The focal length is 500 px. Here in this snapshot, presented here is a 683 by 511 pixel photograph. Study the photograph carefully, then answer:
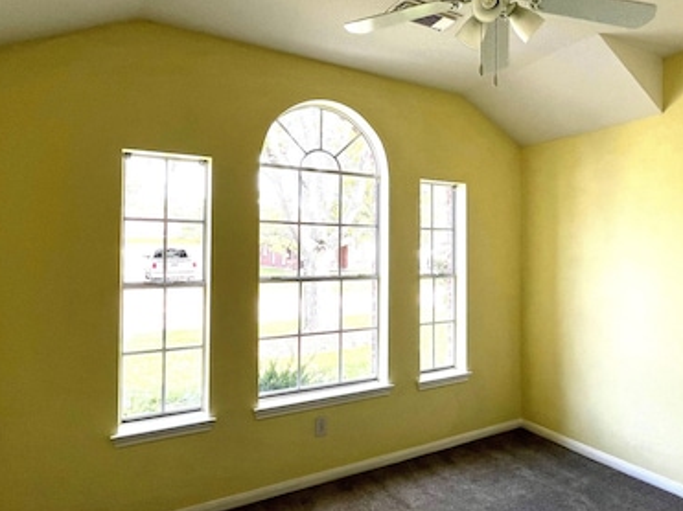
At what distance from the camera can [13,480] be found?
2.72m

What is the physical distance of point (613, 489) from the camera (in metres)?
2.90

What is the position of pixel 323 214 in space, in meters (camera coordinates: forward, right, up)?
(3.48, -0.09, 0.29)

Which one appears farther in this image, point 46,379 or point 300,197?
point 300,197

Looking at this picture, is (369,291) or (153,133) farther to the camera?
(369,291)

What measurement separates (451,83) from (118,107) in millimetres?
2149

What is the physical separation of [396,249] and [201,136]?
1.43 metres

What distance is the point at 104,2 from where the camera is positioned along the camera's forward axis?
8.38 ft

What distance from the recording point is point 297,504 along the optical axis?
10.1 ft

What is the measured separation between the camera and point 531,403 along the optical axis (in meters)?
3.98

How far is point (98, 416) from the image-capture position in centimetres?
285

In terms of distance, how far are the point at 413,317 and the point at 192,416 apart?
153 cm

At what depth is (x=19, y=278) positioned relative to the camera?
2.72 meters

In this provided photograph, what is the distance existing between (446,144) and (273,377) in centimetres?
209

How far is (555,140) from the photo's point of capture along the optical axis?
3715mm

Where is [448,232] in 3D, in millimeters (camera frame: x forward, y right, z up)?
(3970, 896, 191)

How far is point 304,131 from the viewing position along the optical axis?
3.43 metres

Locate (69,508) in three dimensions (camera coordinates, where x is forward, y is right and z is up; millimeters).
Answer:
(2806, -1299, -1253)

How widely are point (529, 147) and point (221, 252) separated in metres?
2.59

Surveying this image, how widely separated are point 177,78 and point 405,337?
2.17m

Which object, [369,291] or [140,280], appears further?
[369,291]
